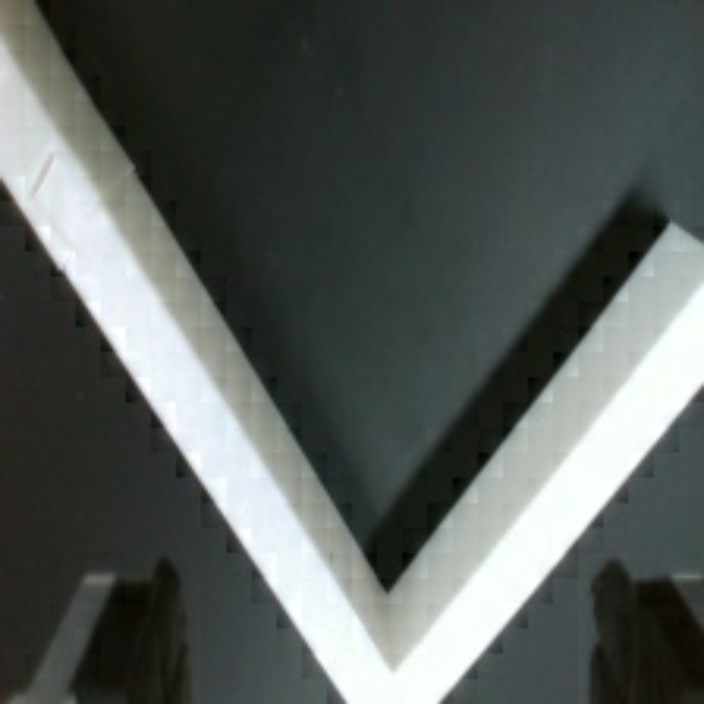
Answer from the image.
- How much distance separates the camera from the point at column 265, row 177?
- About 191 millimeters.
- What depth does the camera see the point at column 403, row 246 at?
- About 199 millimeters.
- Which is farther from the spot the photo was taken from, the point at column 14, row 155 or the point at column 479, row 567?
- The point at column 479, row 567.
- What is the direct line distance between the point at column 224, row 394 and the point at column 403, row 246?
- About 77 millimeters.
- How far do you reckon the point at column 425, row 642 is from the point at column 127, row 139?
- About 162 millimeters.
